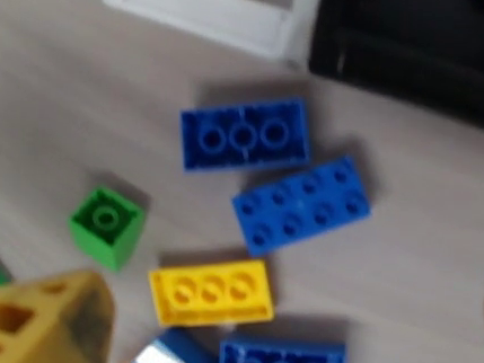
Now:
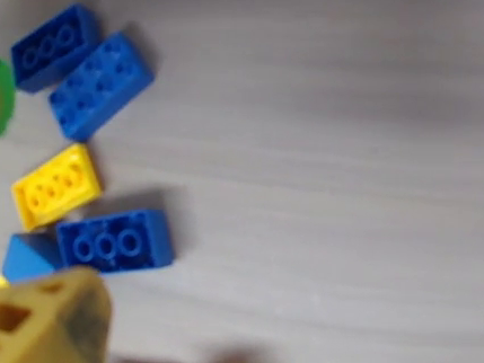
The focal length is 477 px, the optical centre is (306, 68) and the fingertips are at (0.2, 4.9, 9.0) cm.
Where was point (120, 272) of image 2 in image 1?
out of view
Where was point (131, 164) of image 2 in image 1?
[316, 290]
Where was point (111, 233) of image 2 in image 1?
out of view
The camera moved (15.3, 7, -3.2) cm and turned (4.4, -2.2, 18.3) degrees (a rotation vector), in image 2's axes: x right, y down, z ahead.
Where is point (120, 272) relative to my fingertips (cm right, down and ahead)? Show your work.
Match in image 1: out of view, so can't triangulate
Estimated depth: about 21.3 cm
Right of the camera: about -9.6 cm
Down from the camera: about 10.5 cm
Offset = (right, down, depth) - fingertips = (-9.6, 10.5, 21.3) - (0.2, 4.9, 9.0) = (-9.8, 5.6, 12.3) cm
Is that point where the fingertips would close? no
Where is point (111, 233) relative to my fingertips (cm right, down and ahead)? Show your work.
Match in image 1: out of view, so can't triangulate
Estimated depth: about 22.4 cm
Right of the camera: about -10.4 cm
Down from the camera: about 8.8 cm
Offset = (right, down, depth) - fingertips = (-10.4, 8.8, 22.4) - (0.2, 4.9, 9.0) = (-10.6, 3.9, 13.4) cm
Is that point where the fingertips would close? no
